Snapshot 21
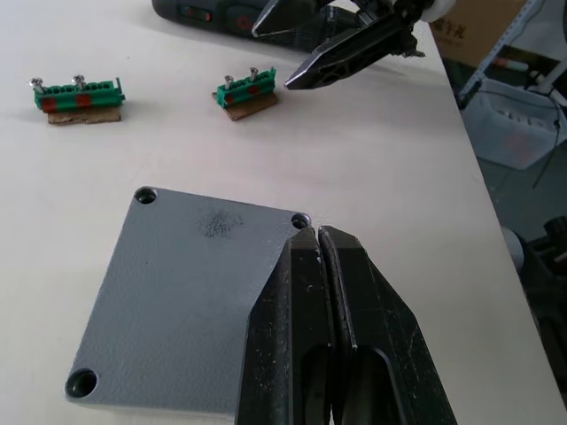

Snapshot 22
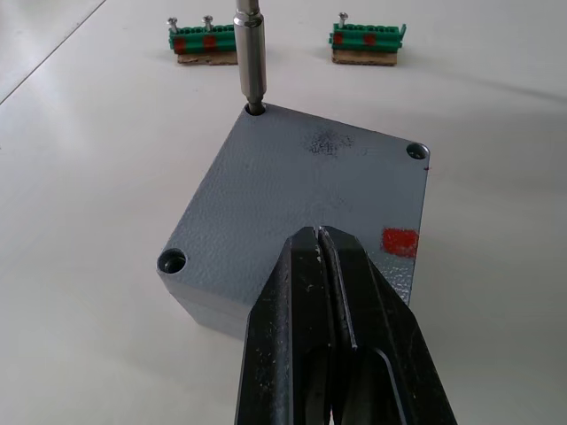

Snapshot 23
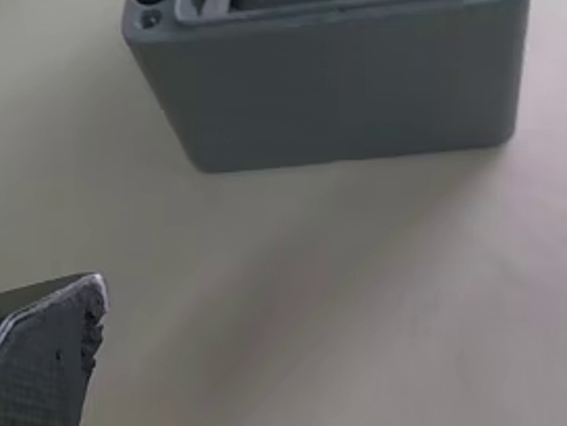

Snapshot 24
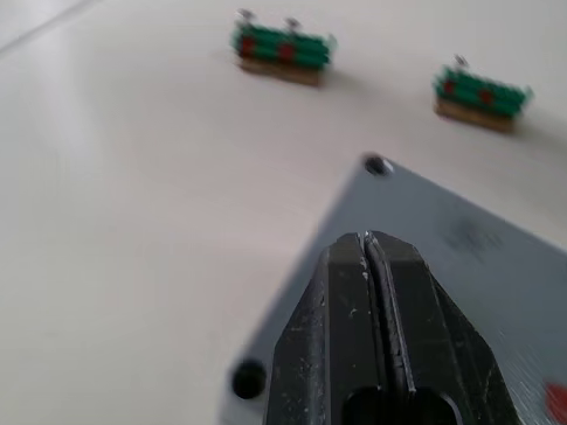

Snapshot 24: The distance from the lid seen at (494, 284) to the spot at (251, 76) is 0.158 metres.
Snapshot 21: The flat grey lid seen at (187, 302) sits 0.115 metres from the camera.
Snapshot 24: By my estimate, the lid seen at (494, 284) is 0.116 metres from the camera.
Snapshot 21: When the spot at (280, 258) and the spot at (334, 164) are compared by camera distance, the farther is the spot at (334, 164).
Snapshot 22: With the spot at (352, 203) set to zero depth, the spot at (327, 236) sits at -0.023 metres.
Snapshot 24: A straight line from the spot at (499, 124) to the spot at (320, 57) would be 0.100 metres long.
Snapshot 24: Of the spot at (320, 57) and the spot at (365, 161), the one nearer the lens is the spot at (365, 161).
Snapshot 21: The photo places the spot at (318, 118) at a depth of 0.261 metres.
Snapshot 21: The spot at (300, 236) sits 0.087 metres from the camera.
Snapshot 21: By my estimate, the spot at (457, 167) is 0.265 metres from the camera.
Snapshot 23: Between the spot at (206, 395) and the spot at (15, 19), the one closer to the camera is the spot at (206, 395).
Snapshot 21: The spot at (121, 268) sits 0.116 metres from the camera.
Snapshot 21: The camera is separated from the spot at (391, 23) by 0.219 metres.
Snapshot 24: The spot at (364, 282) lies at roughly 0.073 metres from the camera.
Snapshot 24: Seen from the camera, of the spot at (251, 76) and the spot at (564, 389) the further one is the spot at (251, 76).
